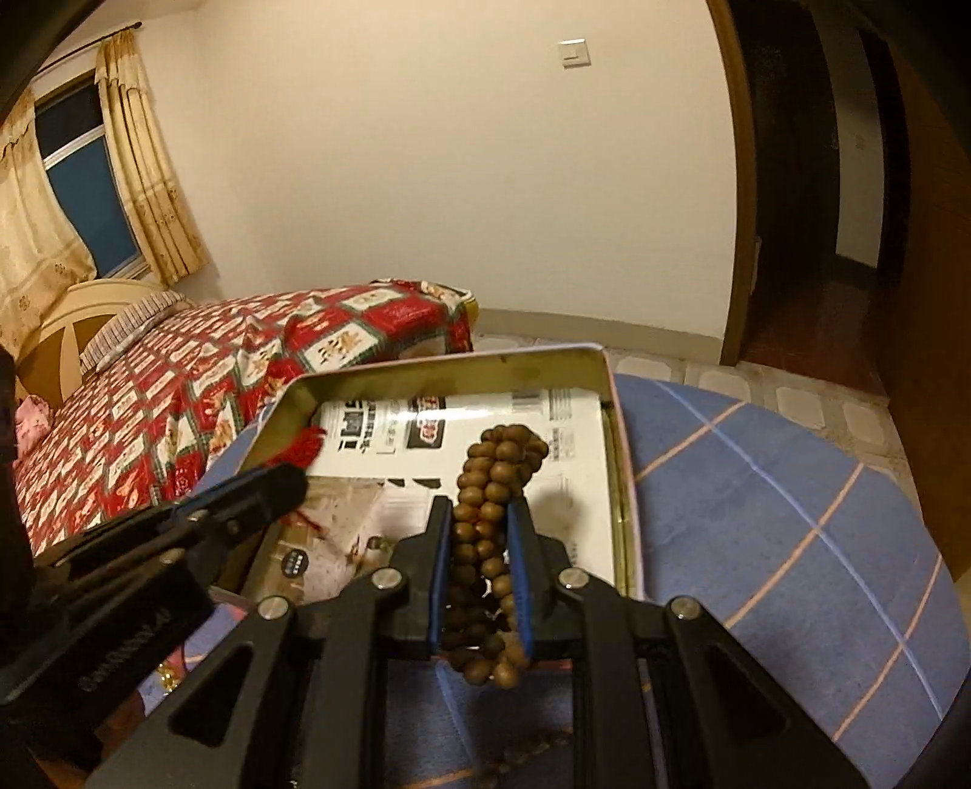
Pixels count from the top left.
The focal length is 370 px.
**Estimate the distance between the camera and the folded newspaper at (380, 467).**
The folded newspaper at (380, 467) sits about 21.7 cm away.

